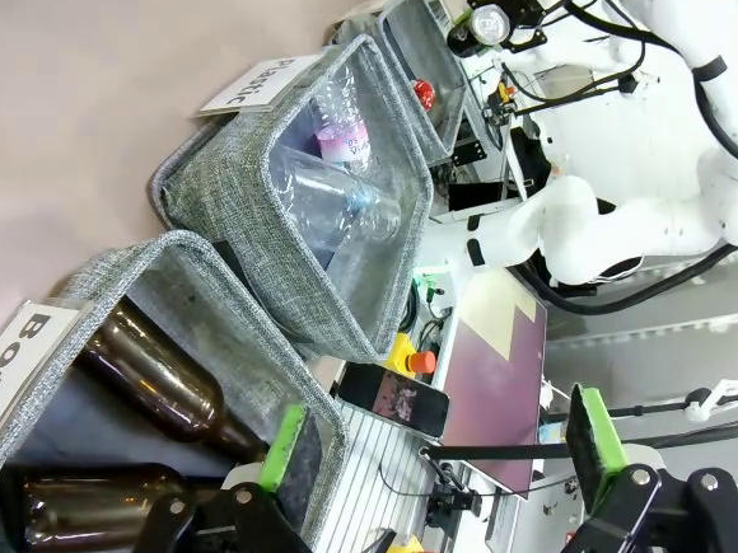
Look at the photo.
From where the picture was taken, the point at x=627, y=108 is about 2.43 m away.
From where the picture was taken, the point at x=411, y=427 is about 0.60 m away.
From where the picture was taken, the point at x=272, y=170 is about 0.44 m away.
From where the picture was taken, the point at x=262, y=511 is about 0.09 m away.
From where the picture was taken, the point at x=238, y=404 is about 0.34 m away.
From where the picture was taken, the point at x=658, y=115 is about 2.34 m away.
